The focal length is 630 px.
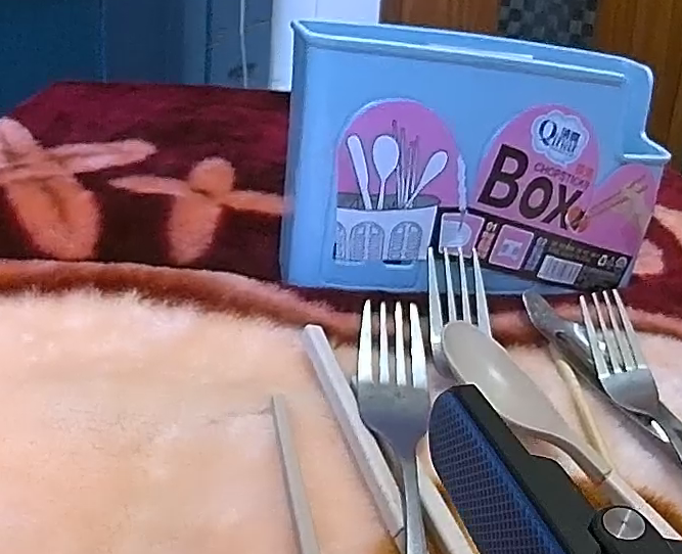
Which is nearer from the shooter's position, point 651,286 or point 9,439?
point 9,439

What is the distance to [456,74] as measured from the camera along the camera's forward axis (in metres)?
0.235

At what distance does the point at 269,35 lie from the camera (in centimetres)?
158.4

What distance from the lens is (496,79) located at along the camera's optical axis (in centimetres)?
23.8

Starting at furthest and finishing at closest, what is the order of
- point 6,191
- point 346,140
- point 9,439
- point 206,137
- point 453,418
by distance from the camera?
1. point 206,137
2. point 6,191
3. point 346,140
4. point 9,439
5. point 453,418

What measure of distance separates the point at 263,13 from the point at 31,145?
1.291 meters

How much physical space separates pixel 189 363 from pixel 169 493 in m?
0.057

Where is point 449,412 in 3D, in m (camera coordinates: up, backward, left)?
(-0.025, -0.114, -0.021)

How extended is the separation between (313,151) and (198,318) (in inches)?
3.15

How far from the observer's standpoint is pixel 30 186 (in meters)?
0.312

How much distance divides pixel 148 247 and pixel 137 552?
170mm

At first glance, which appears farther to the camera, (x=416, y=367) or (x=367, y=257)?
(x=367, y=257)

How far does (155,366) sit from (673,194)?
41.3cm

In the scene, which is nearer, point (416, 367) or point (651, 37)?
point (416, 367)

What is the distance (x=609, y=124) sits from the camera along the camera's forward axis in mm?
259

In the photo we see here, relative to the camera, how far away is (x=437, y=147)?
9.80 inches

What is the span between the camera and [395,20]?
1.442 m

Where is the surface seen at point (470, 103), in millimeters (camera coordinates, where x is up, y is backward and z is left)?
(66, -242, -54)

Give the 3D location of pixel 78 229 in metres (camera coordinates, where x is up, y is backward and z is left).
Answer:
(0.022, -0.286, 0.126)

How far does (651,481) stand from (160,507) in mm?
158

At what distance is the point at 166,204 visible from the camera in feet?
1.040

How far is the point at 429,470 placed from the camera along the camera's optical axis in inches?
7.05

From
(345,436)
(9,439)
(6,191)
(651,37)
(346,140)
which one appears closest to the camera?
(9,439)
